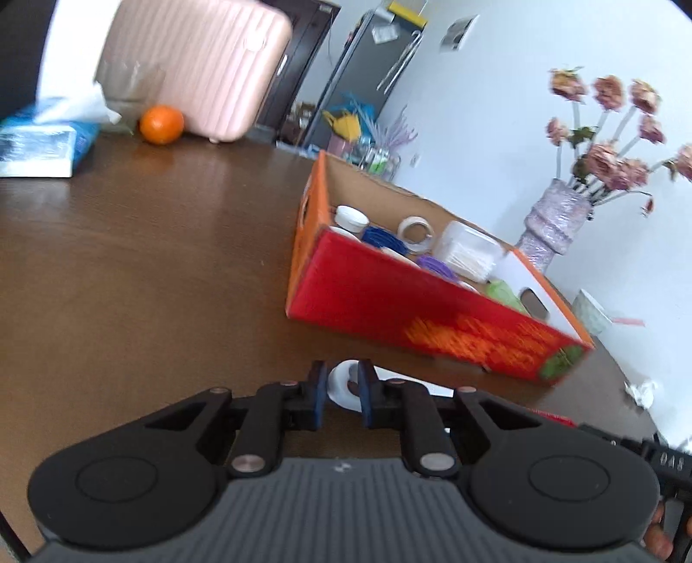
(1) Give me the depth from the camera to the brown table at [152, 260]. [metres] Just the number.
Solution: 0.193
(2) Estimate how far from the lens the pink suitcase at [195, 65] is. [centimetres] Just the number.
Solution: 34.3
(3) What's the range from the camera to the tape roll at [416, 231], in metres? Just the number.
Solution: 0.402
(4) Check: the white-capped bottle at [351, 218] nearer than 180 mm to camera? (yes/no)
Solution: No
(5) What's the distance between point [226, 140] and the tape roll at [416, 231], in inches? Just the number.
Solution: 12.4
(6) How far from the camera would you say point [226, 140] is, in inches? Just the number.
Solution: 17.2
